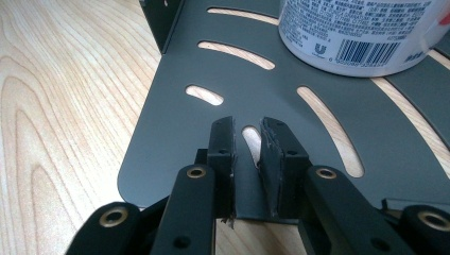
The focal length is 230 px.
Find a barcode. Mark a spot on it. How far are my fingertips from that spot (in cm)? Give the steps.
Where the fingertips would meet: pixel (242, 144), depth ~ 11.2 cm
Barcode: pixel (360, 53), depth ~ 11.4 cm
Forward = object depth - fingertip depth = 11.4 - 11.2 = 0.2 cm
Right of the fingertips ~ 5.9 cm
Down from the fingertips ~ -4.5 cm
Distance = sqrt(forward**2 + right**2 + down**2) = sqrt(0.2**2 + 5.9**2 + (-4.5)**2) = 7.4 cm
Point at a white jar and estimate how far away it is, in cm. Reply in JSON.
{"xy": [360, 38], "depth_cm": 10.8}
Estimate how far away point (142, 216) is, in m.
0.062
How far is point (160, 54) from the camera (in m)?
0.159
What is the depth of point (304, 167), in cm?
7.0
